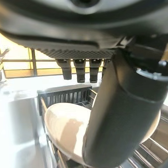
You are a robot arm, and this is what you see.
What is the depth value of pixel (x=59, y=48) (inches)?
2.5 in
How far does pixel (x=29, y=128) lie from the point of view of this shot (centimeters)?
41.3 cm
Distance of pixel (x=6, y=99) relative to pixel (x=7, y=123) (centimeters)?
9.1 cm
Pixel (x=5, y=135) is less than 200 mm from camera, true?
no
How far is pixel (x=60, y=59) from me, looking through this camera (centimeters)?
12.5 cm
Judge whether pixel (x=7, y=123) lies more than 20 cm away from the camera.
yes
